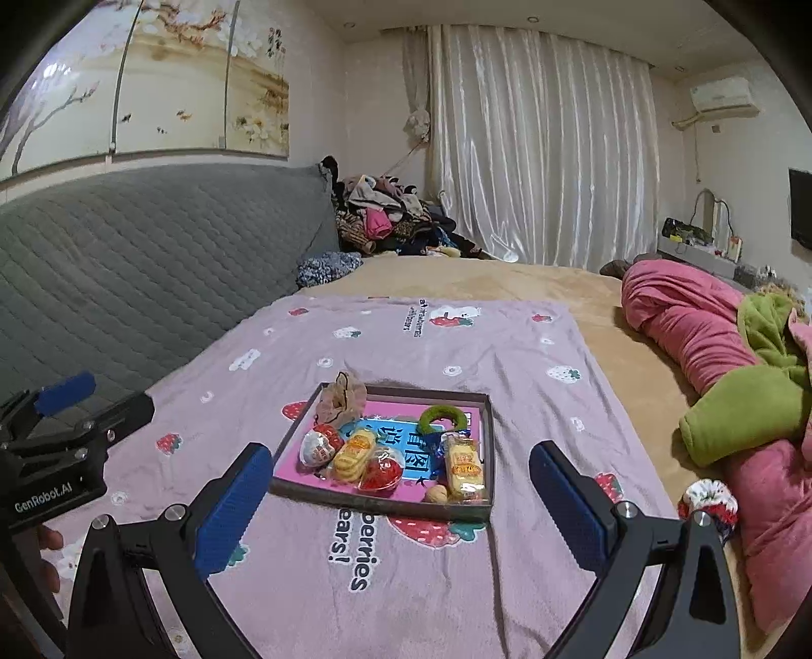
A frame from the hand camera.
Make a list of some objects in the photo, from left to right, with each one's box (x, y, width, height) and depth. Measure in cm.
- shallow rectangular box: [269, 383, 226, 139]; 36.5 cm
- red wrapped snack: [299, 424, 45, 45]; 40.5 cm
- clothes pile: [321, 156, 162, 102]; 176.0 cm
- packaged yellow snack: [332, 429, 45, 54]; 39.3 cm
- red wrapped snack: [358, 446, 47, 49]; 36.4 cm
- green hair tie: [418, 405, 50, 30]; 49.7 cm
- packaged yellow snack: [442, 432, 43, 69]; 35.0 cm

